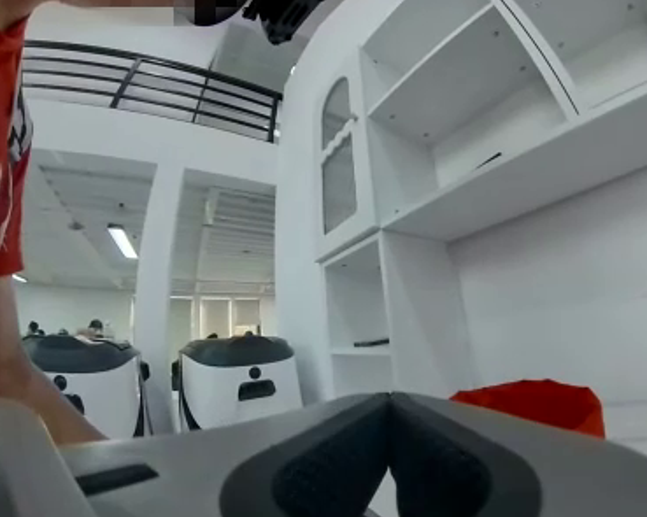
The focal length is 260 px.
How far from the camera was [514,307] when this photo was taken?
17.31 inches

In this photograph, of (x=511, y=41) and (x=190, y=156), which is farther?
(x=190, y=156)

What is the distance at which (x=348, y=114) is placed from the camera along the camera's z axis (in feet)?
2.181

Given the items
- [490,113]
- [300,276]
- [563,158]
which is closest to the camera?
[563,158]

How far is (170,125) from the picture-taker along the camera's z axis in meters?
1.964

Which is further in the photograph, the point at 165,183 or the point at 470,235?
the point at 165,183

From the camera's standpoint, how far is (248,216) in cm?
293.0

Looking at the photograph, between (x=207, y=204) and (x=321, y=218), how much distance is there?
7.249 ft

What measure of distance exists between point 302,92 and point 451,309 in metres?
2.066

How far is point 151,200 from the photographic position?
176.9cm

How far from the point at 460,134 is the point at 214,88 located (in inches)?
117.27

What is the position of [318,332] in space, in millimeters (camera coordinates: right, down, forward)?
(-32, 344, 1242)

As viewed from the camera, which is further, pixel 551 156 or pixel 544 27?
pixel 544 27

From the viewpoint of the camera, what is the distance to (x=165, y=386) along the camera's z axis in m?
1.490

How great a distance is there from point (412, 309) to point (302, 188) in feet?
4.135

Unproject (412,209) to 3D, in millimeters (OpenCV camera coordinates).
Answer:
(149, -85, 428)

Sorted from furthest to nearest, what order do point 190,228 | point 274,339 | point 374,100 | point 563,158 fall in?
point 190,228 > point 274,339 > point 374,100 > point 563,158

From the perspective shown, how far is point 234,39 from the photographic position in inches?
125.01

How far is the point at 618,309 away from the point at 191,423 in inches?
55.57

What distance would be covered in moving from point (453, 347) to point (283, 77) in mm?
4010

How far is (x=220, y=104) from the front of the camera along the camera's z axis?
257.0 centimetres

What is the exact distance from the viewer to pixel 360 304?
724 mm

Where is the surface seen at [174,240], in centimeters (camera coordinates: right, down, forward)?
(-102.8, -11.6, 180.9)
